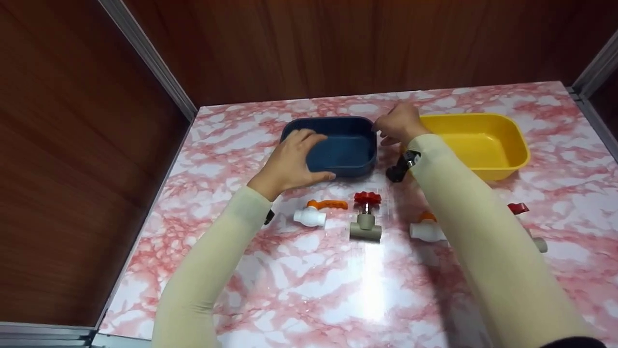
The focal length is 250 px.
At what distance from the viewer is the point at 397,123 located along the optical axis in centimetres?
49.2

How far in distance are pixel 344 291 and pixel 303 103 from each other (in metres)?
0.569

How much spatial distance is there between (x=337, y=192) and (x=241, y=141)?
347mm

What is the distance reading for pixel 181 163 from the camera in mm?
776

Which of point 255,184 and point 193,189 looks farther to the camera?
point 193,189

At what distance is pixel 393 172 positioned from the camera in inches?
18.69

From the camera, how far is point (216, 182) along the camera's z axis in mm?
710

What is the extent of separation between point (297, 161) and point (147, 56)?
1.964 feet

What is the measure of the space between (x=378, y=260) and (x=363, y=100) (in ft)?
1.594

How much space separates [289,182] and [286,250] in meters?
0.183

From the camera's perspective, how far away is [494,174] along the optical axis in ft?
1.877

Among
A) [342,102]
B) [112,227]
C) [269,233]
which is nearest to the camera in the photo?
[269,233]

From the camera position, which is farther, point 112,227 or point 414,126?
point 112,227

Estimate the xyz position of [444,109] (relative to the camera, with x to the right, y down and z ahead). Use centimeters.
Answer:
(39.2, -18.7, 71.1)

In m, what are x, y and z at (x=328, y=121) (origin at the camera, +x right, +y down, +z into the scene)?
(0.065, -0.148, 0.696)

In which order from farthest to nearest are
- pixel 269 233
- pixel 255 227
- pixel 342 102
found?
1. pixel 342 102
2. pixel 269 233
3. pixel 255 227

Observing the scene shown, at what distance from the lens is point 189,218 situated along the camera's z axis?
0.660 metres

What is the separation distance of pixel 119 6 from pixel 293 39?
1.438ft

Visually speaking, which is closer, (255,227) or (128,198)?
(255,227)

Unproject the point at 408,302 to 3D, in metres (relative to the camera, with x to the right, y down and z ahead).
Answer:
(0.194, 0.234, 0.474)

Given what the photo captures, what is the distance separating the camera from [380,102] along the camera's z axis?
2.532 ft

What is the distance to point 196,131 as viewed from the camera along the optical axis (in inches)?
33.02

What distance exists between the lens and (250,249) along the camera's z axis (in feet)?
1.926
